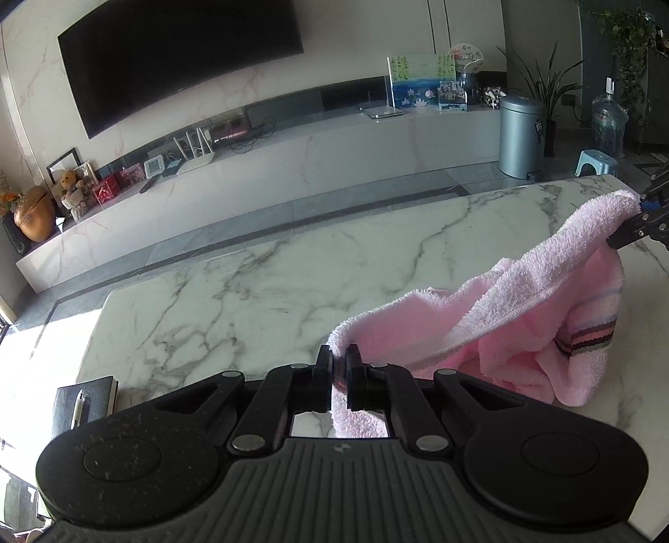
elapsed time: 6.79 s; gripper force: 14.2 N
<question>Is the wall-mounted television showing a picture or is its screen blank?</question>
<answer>The television's screen is blank and dark.</answer>
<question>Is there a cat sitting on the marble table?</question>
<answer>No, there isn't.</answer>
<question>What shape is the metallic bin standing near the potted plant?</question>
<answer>Cylindrical</answer>
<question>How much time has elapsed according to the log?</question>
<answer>6.79 s</answer>
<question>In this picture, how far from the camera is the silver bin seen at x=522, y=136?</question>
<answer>About 45.1 inches.</answer>
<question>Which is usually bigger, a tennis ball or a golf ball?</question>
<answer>A tennis ball</answer>
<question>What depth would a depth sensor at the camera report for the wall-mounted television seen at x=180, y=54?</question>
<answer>About 38.4 inches.</answer>
